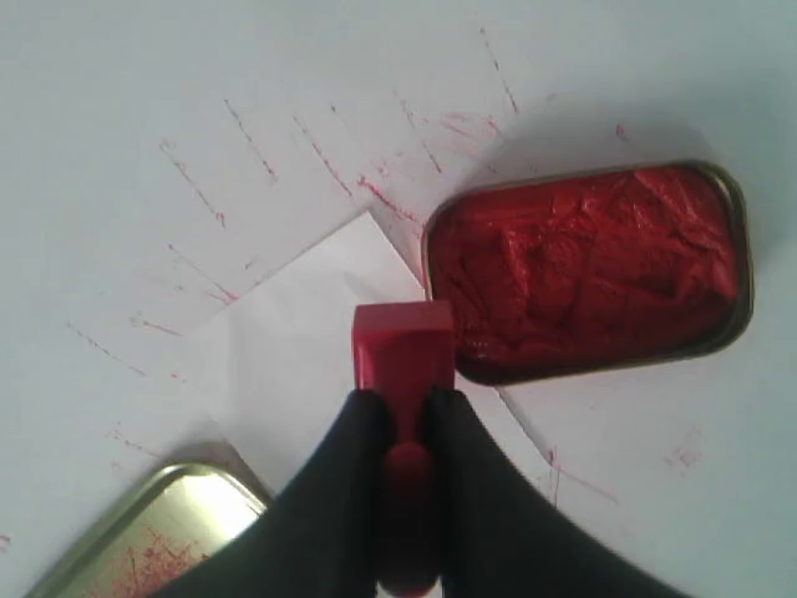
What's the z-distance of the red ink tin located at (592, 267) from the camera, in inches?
about 10.3 inches
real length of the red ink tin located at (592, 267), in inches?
about 5.2 inches
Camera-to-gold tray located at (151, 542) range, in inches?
about 10.5 inches
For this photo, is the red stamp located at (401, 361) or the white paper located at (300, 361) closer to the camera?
the red stamp
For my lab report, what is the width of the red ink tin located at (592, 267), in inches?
about 3.2 inches
